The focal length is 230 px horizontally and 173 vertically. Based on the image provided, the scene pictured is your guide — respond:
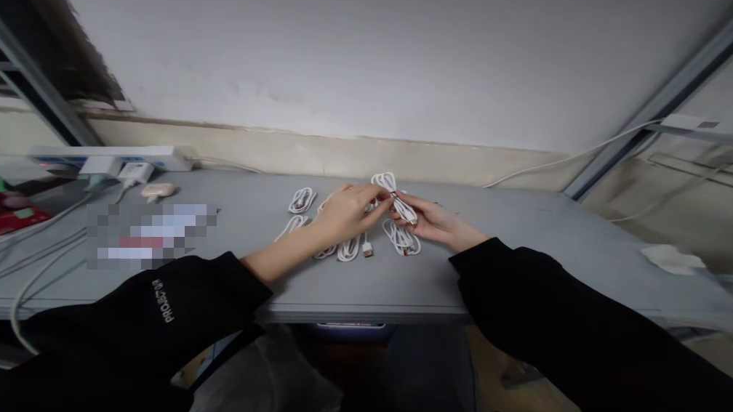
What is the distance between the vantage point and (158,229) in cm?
33.4

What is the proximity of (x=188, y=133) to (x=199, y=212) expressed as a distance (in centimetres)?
27.0

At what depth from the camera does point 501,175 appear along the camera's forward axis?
22.31 inches

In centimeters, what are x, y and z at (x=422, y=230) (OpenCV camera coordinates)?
(8.0, 4.7, 32.9)

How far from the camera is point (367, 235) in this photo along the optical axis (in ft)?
1.185

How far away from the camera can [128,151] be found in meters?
0.454

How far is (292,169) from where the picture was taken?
1.837ft

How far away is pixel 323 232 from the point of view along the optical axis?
0.856ft

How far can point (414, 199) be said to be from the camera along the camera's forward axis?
312mm

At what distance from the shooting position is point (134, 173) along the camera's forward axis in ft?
1.482

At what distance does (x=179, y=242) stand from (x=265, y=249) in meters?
0.199

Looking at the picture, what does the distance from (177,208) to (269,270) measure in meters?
0.239

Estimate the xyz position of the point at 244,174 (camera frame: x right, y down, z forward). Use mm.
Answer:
(-291, -99, 550)

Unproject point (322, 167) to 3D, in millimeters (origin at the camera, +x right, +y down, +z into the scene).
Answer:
(-106, -122, 553)

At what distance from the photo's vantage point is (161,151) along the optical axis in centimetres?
46.6
